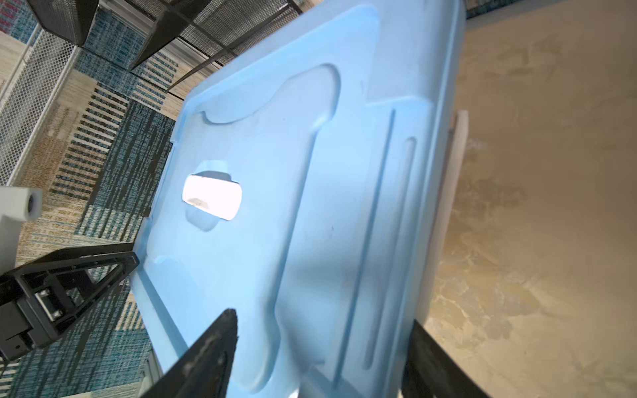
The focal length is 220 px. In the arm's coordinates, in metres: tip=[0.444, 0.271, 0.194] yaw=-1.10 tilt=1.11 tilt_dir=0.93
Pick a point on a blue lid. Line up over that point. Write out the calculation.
Blue lid: at (319, 122)
Spot straight below the gripper: (323, 323)
Gap right in the picture ≈ 0.011 m
Gap up in the picture ≈ 0.093 m
Picture right, in the arm's axes = (cos(yaw), sin(yaw)) = (cos(-1.10), sin(-1.10)) = (0.454, -0.891)
Picture up, in the arm's axes = (-sin(yaw), cos(yaw)) = (0.891, 0.454)
Move = gap right × picture right + gap up × picture up = 0.011 × (0.454, -0.891) + 0.093 × (0.891, 0.454) = (0.088, 0.032) m
New position = tip + move = (0.444, 0.271) + (0.088, 0.032) = (0.532, 0.303) m
Length of the move = √(0.088² + 0.032²) = 0.094 m
Lined up before the move (within 0.02 m)? 0.094 ≥ 0.02, so no
